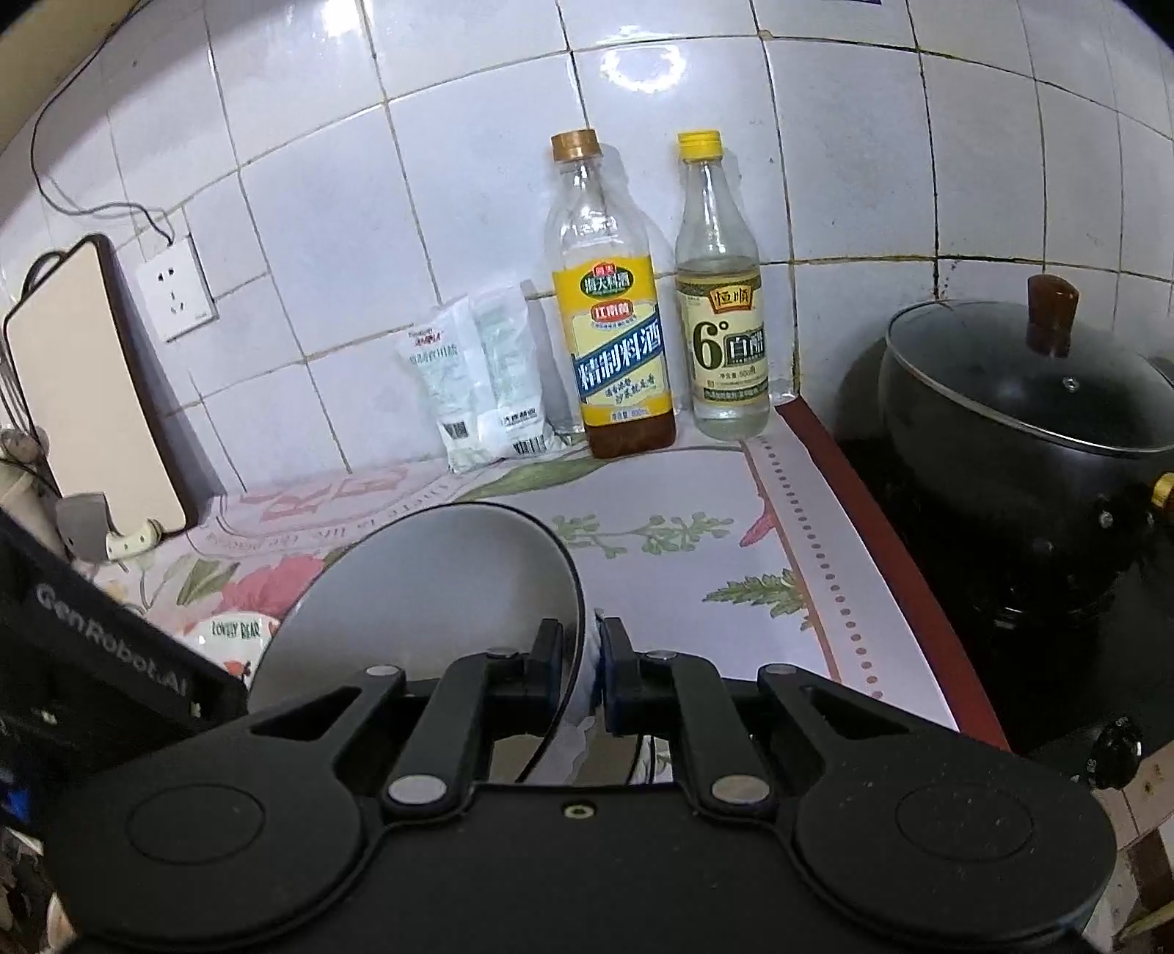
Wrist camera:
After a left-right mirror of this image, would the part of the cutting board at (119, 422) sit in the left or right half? right
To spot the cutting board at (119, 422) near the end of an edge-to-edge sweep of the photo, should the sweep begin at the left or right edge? right
